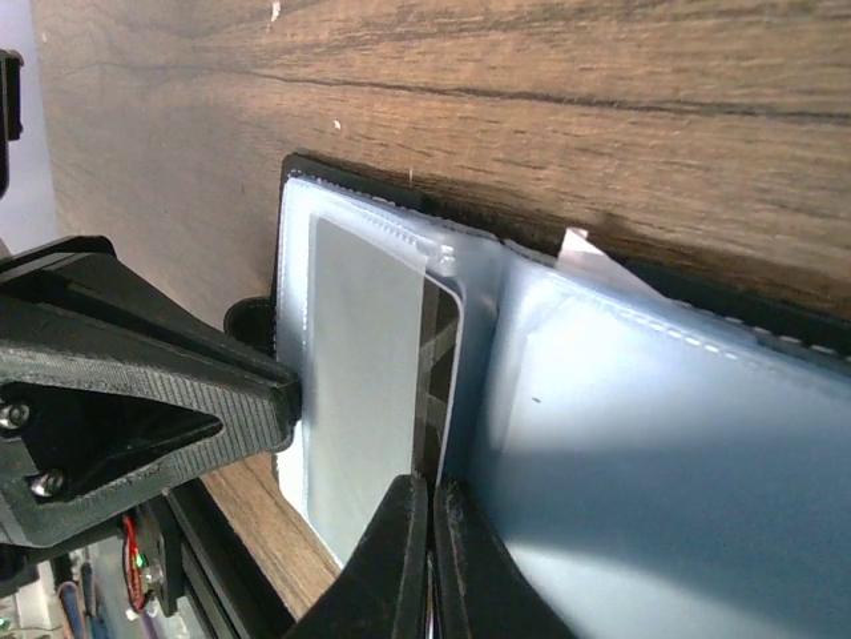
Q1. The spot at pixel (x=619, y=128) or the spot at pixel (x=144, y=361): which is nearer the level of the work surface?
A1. The spot at pixel (x=619, y=128).

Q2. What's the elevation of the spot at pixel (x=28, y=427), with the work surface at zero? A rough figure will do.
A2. 6 centimetres.

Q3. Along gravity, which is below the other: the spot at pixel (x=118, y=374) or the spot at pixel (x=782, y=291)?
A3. The spot at pixel (x=782, y=291).

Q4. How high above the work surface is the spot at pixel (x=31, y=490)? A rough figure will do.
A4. 7 centimetres.

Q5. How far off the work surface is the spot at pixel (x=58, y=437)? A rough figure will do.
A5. 6 centimetres.

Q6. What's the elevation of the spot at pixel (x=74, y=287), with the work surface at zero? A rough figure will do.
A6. 5 centimetres.

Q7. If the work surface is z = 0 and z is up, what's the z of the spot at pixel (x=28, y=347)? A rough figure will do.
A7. 6 centimetres.

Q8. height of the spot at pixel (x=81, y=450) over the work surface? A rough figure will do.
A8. 5 centimetres.

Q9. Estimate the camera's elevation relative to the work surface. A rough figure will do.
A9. 7 centimetres.

